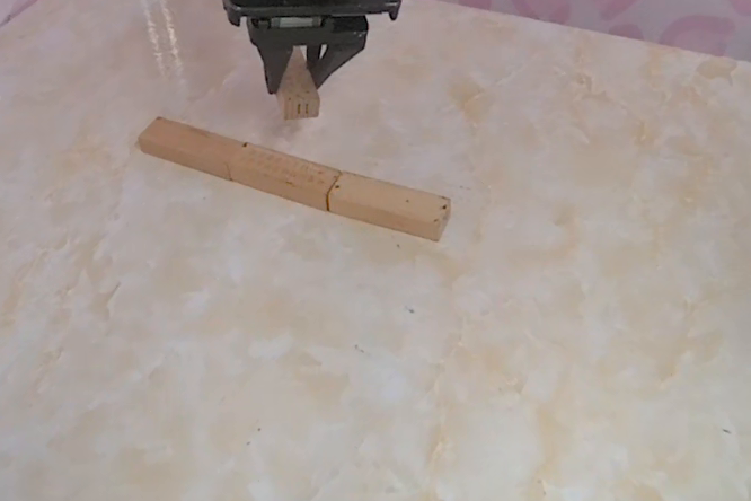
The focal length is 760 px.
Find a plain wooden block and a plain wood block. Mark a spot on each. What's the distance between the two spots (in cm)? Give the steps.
Plain wooden block: at (367, 200), depth ~ 48.4 cm
Plain wood block: at (268, 172), depth ~ 50.4 cm
Offset across the image ~ 6.9 cm
Depth offset = 50.4 - 48.4 = 2.0 cm
Straight-line distance = sqrt(offset across the image**2 + depth offset**2) = sqrt(6.9**2 + 2.0**2) = 7.2 cm
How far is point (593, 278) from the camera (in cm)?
45.6
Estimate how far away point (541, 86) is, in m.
0.584
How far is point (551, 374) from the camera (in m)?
0.412
